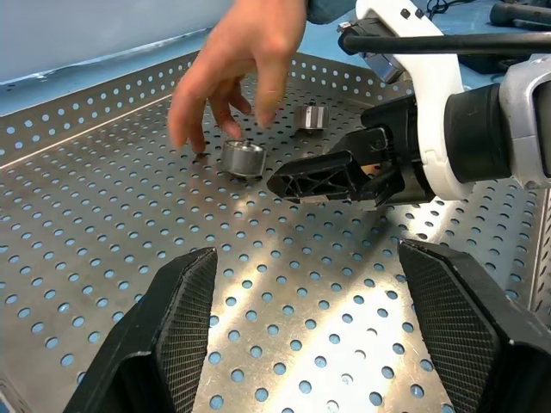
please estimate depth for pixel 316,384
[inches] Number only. 6.3
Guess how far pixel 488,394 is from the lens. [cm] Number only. 6.4
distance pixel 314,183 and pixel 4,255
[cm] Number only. 20.3
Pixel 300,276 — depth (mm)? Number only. 206
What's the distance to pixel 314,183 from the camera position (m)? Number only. 0.212
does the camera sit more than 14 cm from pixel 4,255 Yes.
